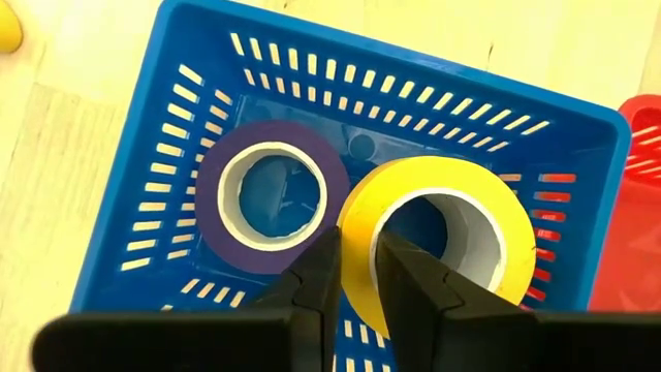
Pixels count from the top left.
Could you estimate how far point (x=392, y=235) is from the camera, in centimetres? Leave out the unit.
10.2
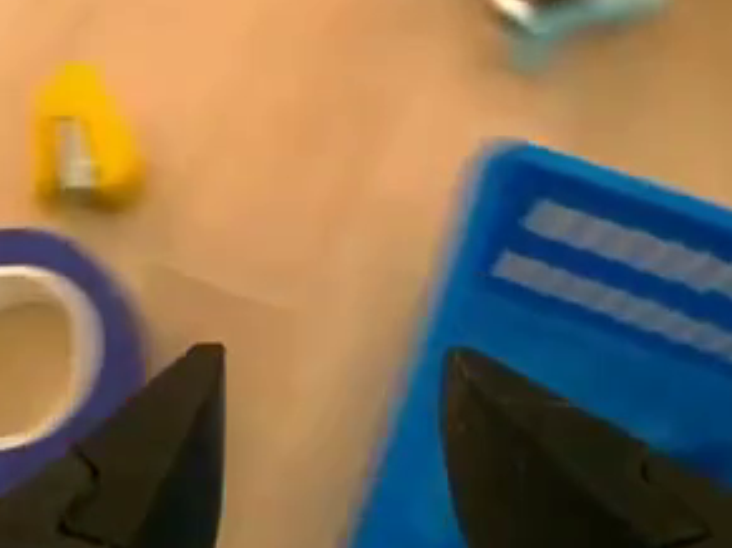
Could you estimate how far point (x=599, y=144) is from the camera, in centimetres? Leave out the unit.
23.8
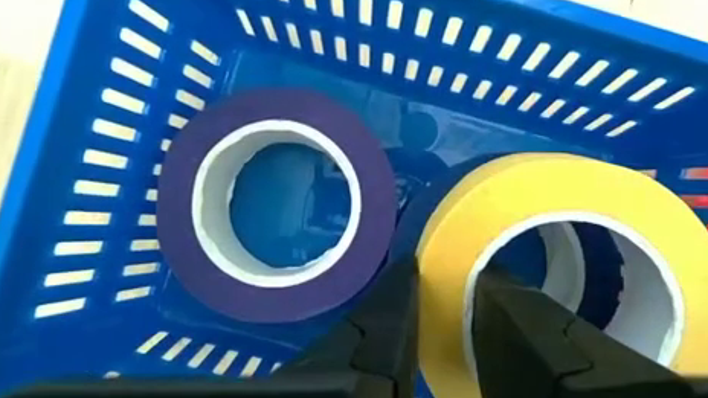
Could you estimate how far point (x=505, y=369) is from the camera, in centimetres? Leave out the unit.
7.8
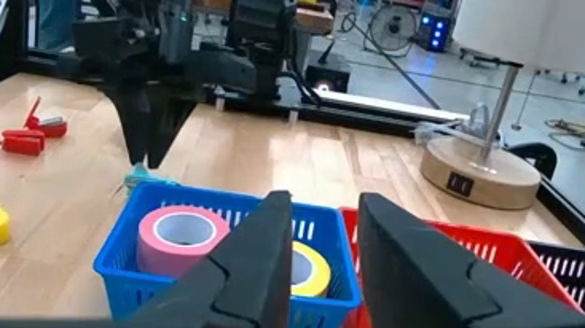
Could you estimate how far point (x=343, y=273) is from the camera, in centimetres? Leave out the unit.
33.4
